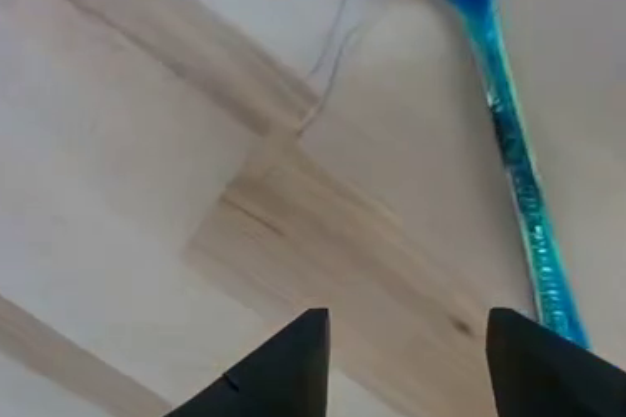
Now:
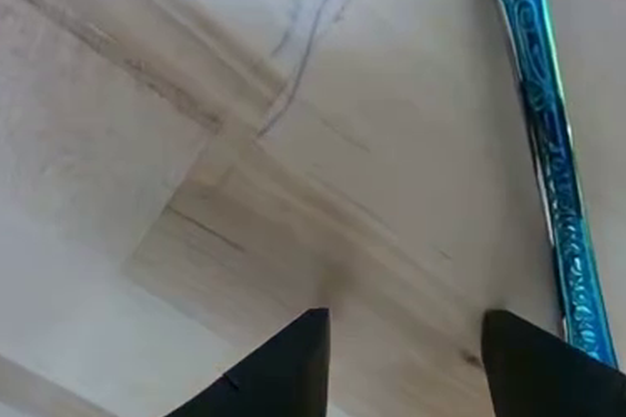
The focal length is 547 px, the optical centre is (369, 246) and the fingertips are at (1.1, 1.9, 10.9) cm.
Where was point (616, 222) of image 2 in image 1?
[564, 207]
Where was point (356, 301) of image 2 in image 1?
[368, 278]
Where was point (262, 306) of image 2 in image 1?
[294, 285]
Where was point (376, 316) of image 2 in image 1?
[384, 292]
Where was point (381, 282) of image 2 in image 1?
[388, 260]
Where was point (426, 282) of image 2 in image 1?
[425, 260]
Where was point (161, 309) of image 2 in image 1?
[210, 289]
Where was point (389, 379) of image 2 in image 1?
[395, 351]
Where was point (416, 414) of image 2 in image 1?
[418, 383]
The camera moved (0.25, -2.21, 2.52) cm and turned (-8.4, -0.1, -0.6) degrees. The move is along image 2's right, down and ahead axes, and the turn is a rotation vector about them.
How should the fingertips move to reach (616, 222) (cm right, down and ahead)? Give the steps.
Same point in image 1: (564, 207)
Lens distortion: small
Without the rotation = (564, 207) rotated by (8.4, 0.1, 0.6) degrees = (570, 127)
Parallax in y = 127 - 222 = -95 px
Pixels from centre = 127 - 246 = -119 px
Depth = (focal length · move down - pixels from centre · move ahead) / parallax = (547 · (-2.21) - (-119) · 2.52) / (-95) = (-1208.87 - (-299.88)) / (-95) = -908.99 / (-95) = 9.6 cm
Right of the camera = (x - centre x) · depth / focal length = (616 - 369) · 9.6 / 547 = 4.3 cm
Down from the camera = (y - centre y) · depth / focal length = (222 - 246) · 9.6 / 547 = -0.4 cm
Offset = (right, down, depth) - fingertips = (4.3, -0.4, 9.6) - (1.1, 1.9, 10.9) = (3.2, -2.3, -1.3) cm
If I closed now, would that point be between the fingertips? no
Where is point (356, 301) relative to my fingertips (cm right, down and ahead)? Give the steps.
Same point in image 1: (368, 278)
Lens distortion: small
Without the rotation = (368, 278) rotated by (8.4, 0.1, 0.6) degrees = (369, 198)
Parallax in y = 198 - 301 = -103 px
Pixels from centre = 198 - 246 = -48 px
Depth = (focal length · move down - pixels from centre · move ahead) / parallax = (547 · (-2.21) - (-48) · 2.52) / (-103) = (-1208.87 - (-120.96)) / (-103) = -1087.91 / (-103) = 10.6 cm
Right of the camera = (x - centre x) · depth / focal length = (356 - 369) · 10.6 / 547 = -0.3 cm
Down from the camera = (y - centre y) · depth / focal length = (301 - 246) · 10.6 / 547 = 1.1 cm
Offset = (right, down, depth) - fingertips = (-0.3, 1.1, 10.6) - (1.1, 1.9, 10.9) = (-1.4, -0.8, -0.3) cm
If I closed now, would that point be between the fingertips? yes
